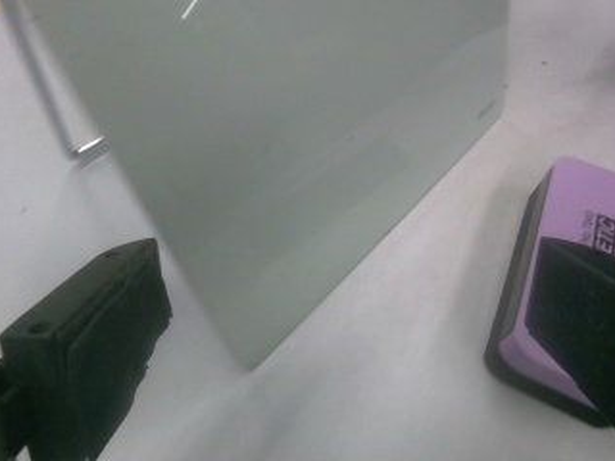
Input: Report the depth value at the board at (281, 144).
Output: Close to 130 millimetres.
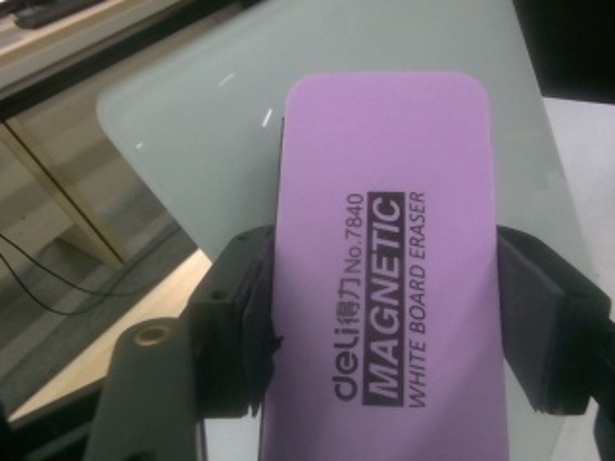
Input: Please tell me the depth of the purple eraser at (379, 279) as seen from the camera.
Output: Its depth is about 79 millimetres.
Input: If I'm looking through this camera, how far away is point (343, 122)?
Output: It's roughly 87 millimetres from the lens.
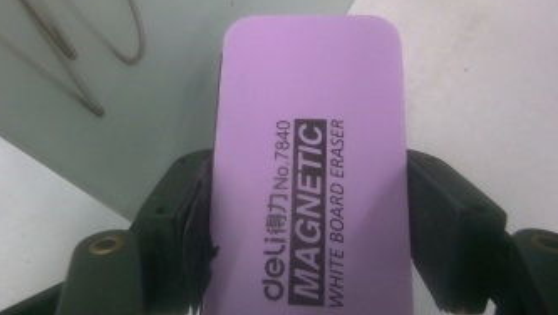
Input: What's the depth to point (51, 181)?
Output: Close to 158 millimetres.
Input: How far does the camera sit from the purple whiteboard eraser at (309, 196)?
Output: Approximately 80 millimetres.
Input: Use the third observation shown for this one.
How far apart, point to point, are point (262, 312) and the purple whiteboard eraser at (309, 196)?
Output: Just about 26 millimetres.
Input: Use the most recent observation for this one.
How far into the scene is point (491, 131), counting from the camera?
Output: I'd estimate 172 millimetres.
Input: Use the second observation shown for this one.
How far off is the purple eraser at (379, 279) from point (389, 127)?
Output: About 32 millimetres.
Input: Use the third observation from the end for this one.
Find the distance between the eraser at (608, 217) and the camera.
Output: Depth: 175 millimetres.
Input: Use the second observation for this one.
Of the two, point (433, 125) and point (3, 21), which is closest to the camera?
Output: Point (433, 125), I think.
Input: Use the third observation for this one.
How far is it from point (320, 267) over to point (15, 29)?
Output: About 82 millimetres.
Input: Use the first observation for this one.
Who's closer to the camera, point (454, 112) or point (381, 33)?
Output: Closer: point (381, 33)
